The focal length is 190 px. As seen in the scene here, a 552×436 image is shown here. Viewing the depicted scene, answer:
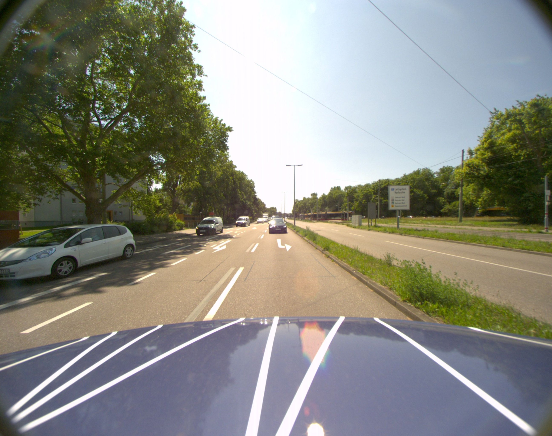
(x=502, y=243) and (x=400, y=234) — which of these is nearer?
(x=502, y=243)

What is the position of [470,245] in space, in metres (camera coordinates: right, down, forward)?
(10.47, 1.36, 10.50)

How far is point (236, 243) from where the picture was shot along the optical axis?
12853mm

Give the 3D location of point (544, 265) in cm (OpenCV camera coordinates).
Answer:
(888, 151, 644)

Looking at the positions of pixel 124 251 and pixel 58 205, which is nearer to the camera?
pixel 124 251

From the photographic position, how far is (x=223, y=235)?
18523mm

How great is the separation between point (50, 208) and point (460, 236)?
62587 millimetres

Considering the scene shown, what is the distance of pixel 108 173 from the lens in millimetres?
13744

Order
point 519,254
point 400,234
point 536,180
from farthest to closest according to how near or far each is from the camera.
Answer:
point 536,180
point 400,234
point 519,254

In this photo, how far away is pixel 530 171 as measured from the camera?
2125 cm

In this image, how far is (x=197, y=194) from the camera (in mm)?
33285

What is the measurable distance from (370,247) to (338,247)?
2.23 metres

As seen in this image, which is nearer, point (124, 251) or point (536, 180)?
point (124, 251)

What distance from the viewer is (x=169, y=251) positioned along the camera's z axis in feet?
34.1

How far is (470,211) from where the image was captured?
7022 centimetres

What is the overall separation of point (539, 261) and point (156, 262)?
48.0 ft

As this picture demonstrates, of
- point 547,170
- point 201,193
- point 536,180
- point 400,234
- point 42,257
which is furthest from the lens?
point 201,193

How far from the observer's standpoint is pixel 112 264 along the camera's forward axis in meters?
7.78

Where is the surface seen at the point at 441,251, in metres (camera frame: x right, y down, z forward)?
(7.81, 1.50, 9.20)

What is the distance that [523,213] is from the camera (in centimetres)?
2330

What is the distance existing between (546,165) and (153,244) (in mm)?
39982

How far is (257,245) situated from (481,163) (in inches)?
1222

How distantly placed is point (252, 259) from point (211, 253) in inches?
102
